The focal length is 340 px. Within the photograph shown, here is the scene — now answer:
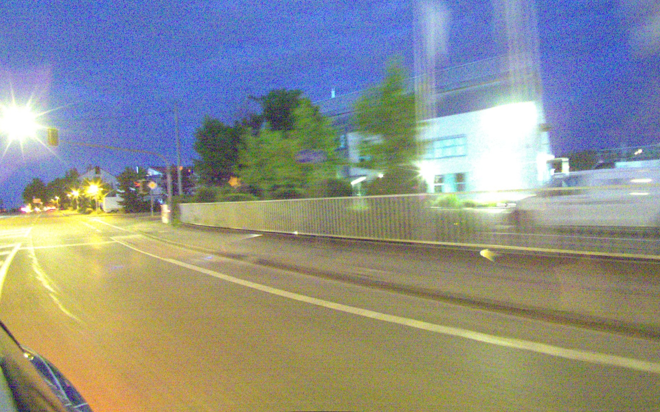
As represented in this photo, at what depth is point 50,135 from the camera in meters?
20.2

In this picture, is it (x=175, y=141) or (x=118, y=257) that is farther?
(x=175, y=141)

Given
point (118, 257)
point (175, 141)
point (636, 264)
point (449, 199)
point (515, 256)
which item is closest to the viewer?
point (636, 264)

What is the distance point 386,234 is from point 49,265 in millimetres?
9556

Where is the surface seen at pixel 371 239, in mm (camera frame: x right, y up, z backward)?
(1299, -929, -9554)

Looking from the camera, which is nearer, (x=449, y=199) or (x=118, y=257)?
(x=449, y=199)

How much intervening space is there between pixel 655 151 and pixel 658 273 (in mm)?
69676

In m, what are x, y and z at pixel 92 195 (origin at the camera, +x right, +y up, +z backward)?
(-36.14, 1.41, -53.29)

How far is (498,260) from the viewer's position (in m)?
7.06

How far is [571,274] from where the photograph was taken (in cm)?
596

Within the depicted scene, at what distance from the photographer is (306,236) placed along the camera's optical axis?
1184 centimetres

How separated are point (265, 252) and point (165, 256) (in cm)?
344

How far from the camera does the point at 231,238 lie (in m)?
14.7

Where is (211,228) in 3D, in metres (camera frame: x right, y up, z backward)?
(-5.85, -1.18, -17.78)

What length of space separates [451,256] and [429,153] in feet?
8.75

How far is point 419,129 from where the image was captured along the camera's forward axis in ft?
33.8

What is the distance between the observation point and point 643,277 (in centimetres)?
548

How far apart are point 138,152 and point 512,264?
2388cm

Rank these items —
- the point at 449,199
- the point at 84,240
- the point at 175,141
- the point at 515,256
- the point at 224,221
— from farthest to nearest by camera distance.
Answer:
1. the point at 175,141
2. the point at 84,240
3. the point at 224,221
4. the point at 449,199
5. the point at 515,256

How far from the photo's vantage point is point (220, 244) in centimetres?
1274

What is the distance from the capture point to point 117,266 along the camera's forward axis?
9.28 m

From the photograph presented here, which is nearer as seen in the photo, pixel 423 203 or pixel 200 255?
pixel 423 203

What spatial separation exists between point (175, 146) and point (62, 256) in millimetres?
22993
